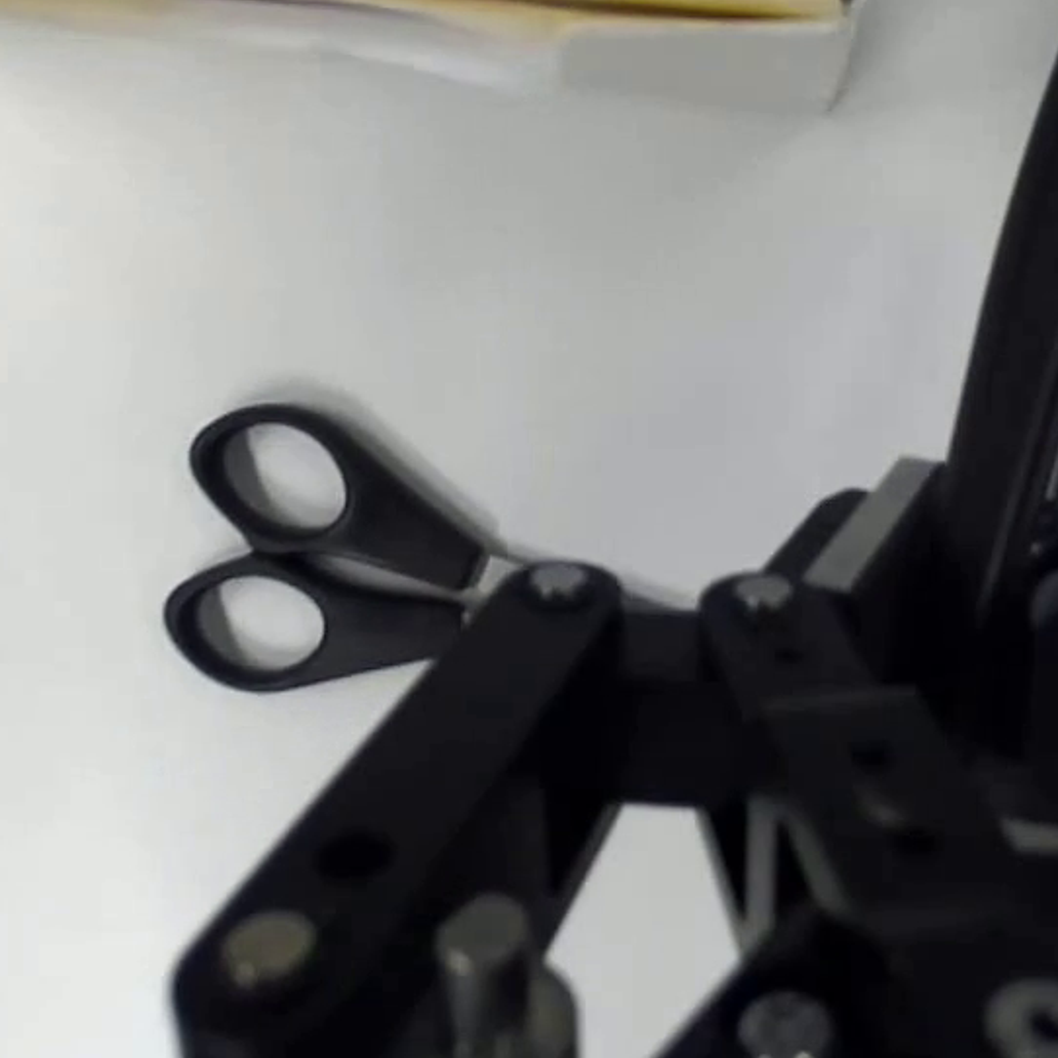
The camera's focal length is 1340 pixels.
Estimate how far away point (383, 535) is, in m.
0.234
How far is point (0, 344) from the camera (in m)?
0.243
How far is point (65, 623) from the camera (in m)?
0.247
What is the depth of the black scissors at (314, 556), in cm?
24.3
